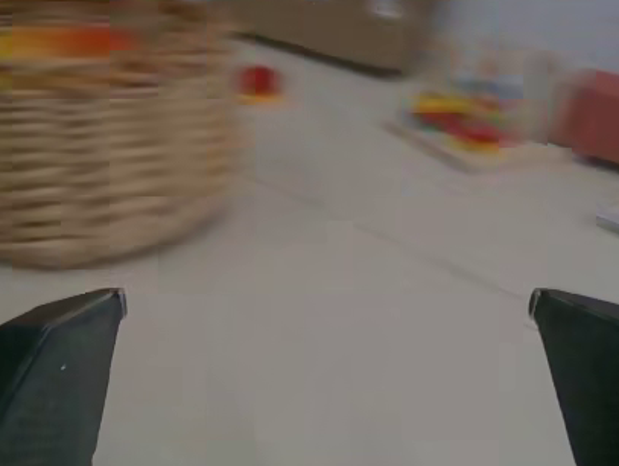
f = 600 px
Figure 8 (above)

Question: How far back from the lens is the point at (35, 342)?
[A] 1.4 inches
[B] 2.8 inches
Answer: B

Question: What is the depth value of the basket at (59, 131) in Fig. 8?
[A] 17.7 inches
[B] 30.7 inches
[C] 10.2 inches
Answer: C

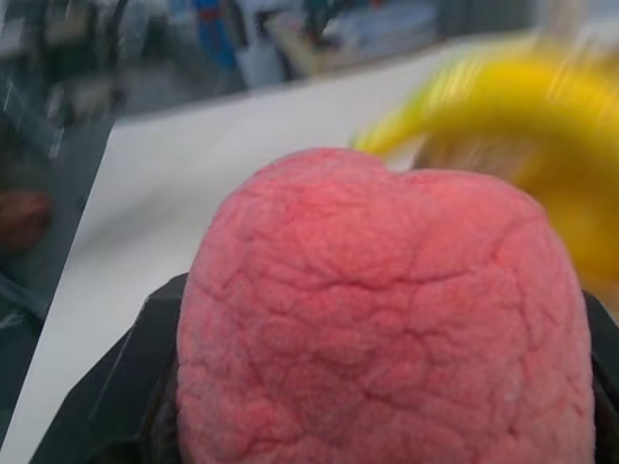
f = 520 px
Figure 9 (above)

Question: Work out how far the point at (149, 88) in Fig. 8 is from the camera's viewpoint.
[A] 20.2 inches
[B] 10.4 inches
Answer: B

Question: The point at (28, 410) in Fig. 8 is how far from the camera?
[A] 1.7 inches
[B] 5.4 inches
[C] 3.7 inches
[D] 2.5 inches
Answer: D

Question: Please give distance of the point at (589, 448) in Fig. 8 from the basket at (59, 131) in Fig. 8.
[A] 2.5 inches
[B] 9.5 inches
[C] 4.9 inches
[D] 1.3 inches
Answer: B

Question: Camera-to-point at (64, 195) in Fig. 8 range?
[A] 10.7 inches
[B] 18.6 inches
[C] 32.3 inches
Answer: A

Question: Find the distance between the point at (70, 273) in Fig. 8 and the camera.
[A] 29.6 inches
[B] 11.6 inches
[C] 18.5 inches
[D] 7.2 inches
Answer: B

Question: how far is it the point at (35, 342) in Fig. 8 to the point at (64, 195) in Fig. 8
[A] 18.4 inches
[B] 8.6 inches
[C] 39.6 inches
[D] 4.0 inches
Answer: B

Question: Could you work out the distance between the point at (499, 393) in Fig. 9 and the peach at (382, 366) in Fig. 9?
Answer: 0.5 inches

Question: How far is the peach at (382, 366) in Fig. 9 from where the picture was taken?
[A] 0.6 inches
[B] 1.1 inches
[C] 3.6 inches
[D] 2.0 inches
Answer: D

